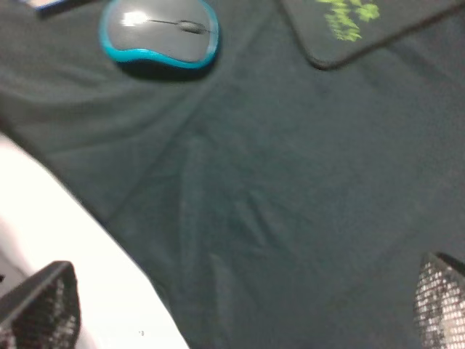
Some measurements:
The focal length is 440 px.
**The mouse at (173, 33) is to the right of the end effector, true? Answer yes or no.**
no

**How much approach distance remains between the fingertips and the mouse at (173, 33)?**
27.7 cm

